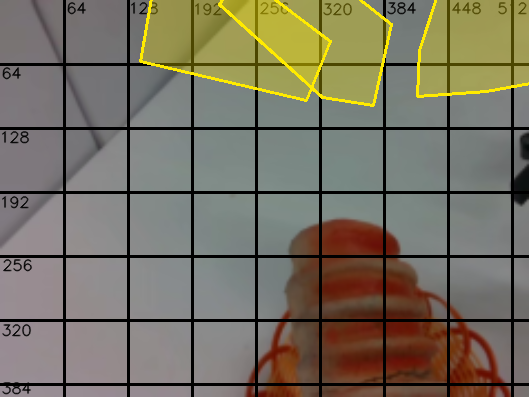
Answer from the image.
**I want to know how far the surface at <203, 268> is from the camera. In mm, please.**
359 millimeters.

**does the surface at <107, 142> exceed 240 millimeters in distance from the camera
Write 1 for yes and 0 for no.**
1

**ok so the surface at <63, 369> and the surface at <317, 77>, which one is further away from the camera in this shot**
The surface at <317, 77>.

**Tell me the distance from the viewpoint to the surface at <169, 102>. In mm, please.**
508 millimeters.

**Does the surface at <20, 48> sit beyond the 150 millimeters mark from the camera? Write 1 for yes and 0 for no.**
1

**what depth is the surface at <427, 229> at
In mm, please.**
361 millimeters.

